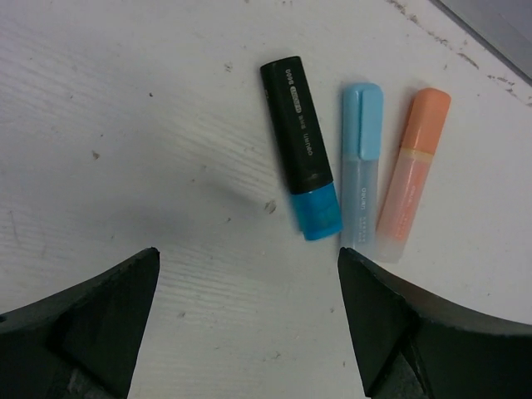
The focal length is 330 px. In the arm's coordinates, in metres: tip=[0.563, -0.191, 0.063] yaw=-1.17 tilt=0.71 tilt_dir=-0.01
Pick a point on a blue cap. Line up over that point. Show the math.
Blue cap: pixel (317, 207)
Where the gripper would land: (231, 229)
Error right in the picture ~ 0.047 m
Error up in the picture ~ 0.014 m
Picture right, in the arm's axes = (cos(yaw), sin(yaw)) = (cos(-1.17), sin(-1.17)) = (0.390, -0.921)
Picture up, in the arm's axes = (-sin(yaw), cos(yaw)) = (0.921, 0.390)
Move = error right * picture right + error up * picture up = 0.047 * (0.390, -0.921) + 0.014 * (0.921, 0.390) = (0.031, -0.038) m
Goal = tip + move = (0.563, -0.191) + (0.031, -0.038) = (0.594, -0.229) m
Distance to move = sqrt(0.031**2 + (-0.038)**2) = 0.049 m
Lined up to begin with (within 0.02 m)? 0.049 >= 0.02, so no
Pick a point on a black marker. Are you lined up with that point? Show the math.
Black marker: pixel (296, 126)
Where the gripper would land: (231, 229)
Error right in the picture ~ 0.034 m
Error up in the picture ~ 0.059 m
Picture right, in the arm's axes = (cos(yaw), sin(yaw)) = (cos(-1.17), sin(-1.17)) = (0.390, -0.921)
Picture up, in the arm's axes = (-sin(yaw), cos(yaw)) = (0.921, 0.390)
Move = error right * picture right + error up * picture up = 0.034 * (0.390, -0.921) + 0.059 * (0.921, 0.390) = (0.068, -0.008) m
Goal = tip + move = (0.563, -0.191) + (0.068, -0.008) = (0.631, -0.199) m
Distance to move = sqrt(0.068**2 + (-0.008)**2) = 0.068 m
Lined up (within 0.02 m)? 0.068 >= 0.02, so no
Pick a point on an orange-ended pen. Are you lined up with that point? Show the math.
Orange-ended pen: pixel (429, 108)
Where the gripper would land: (231, 229)
Error right in the picture ~ 0.124 m
Error up in the picture ~ 0.072 m
Picture right, in the arm's axes = (cos(yaw), sin(yaw)) = (cos(-1.17), sin(-1.17)) = (0.390, -0.921)
Picture up, in the arm's axes = (-sin(yaw), cos(yaw)) = (0.921, 0.390)
Move = error right * picture right + error up * picture up = 0.124 * (0.390, -0.921) + 0.072 * (0.921, 0.390) = (0.115, -0.086) m
Goal = tip + move = (0.563, -0.191) + (0.115, -0.086) = (0.678, -0.277) m
Distance to move = sqrt(0.115**2 + (-0.086)**2) = 0.144 m
Lined up (within 0.02 m)? 0.144 >= 0.02, so no
